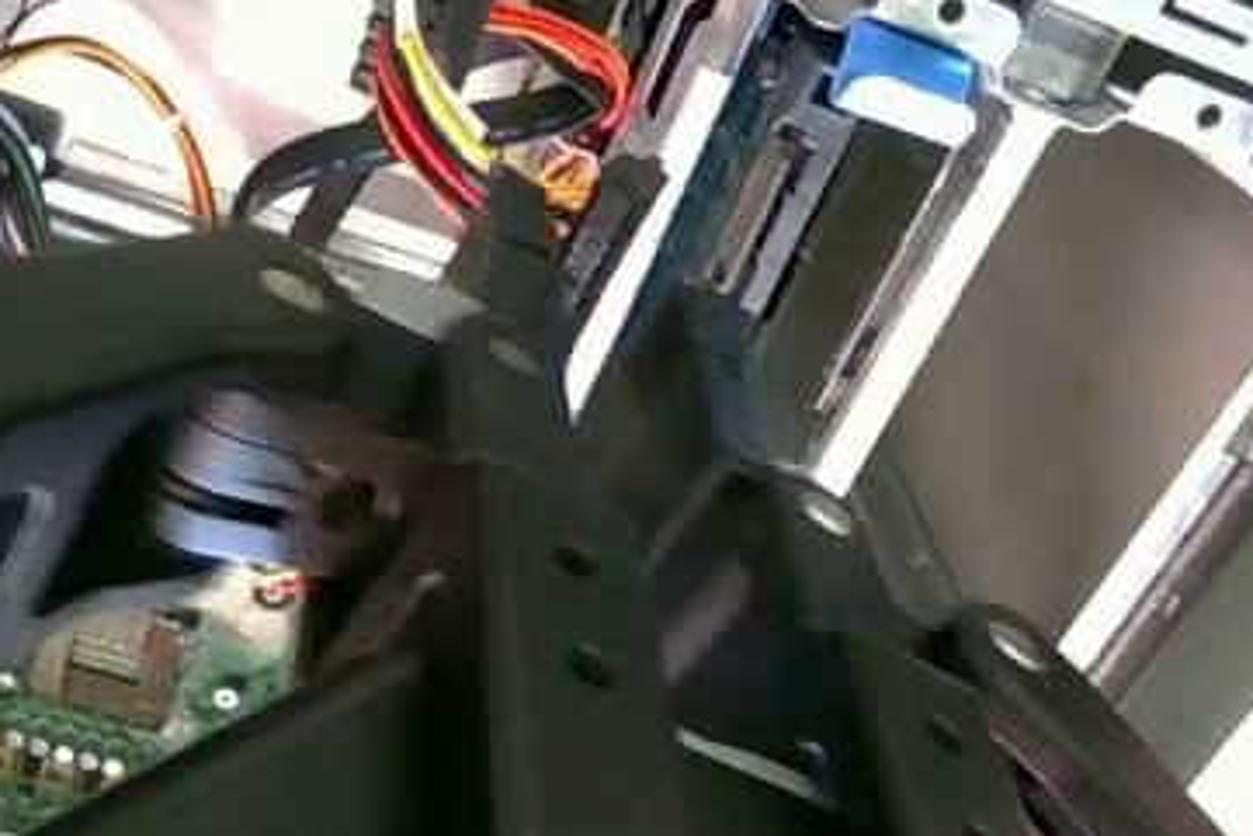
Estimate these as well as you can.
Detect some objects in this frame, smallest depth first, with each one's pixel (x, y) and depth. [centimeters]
blue plastic latch: [872, 50], 16.7 cm
black cable bundle: [355, 150], 21.3 cm
orange wire: [574, 43], 21.8 cm

